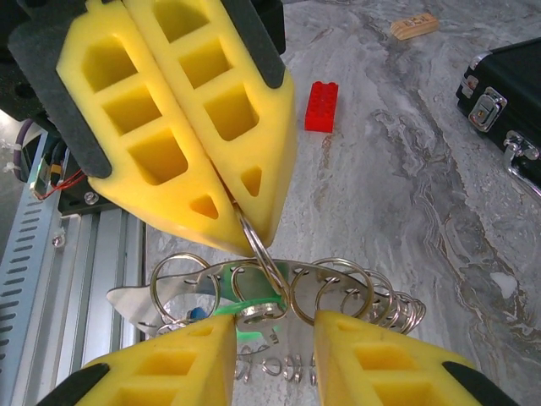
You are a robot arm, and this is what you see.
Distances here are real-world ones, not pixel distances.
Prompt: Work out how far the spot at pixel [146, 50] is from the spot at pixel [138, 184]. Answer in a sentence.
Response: The distance from the spot at pixel [146, 50] to the spot at pixel [138, 184] is 1.2 inches.

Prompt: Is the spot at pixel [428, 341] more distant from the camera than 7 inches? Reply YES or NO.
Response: YES

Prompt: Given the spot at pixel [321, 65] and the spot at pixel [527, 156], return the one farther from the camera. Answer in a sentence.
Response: Comparing the spot at pixel [527, 156] and the spot at pixel [321, 65], the more distant object is the spot at pixel [321, 65].

